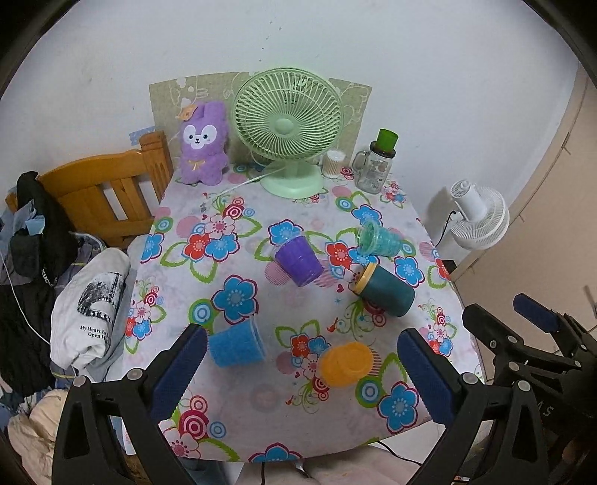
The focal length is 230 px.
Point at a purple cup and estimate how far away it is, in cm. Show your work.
Pixel: (295, 254)
Endpoints: (286, 241), (310, 282)
Apparent size = √((310 − 286)² + (282 − 241)²) = 48 px
True size ≈ 8.2 cm
Depth = focal length × true size / apparent size = 230 × 8.2 / 48 = 39.3 cm
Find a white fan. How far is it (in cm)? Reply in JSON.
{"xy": [484, 209], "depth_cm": 65.3}
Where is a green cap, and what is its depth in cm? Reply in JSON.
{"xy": [386, 138], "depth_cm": 49.3}
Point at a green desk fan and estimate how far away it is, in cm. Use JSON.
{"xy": [287, 112], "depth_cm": 34.3}
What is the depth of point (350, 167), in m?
0.697
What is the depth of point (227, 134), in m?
0.500
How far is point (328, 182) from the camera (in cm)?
62.6
